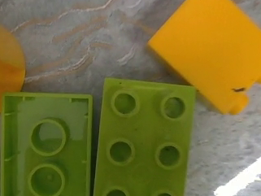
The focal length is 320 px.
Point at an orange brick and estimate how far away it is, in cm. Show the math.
Pixel: (215, 55)
Endpoints: (176, 10), (255, 83)
Size in the image = √((255 − 176)² + (83 − 10)²) = 108 px
Physical size ≈ 3.8 cm
Depth = focal length × physical size / size in the image = 320 × 3.8 / 108 = 11.3 cm
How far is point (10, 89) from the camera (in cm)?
11.3
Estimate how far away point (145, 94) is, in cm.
10.8
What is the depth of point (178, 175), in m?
0.111
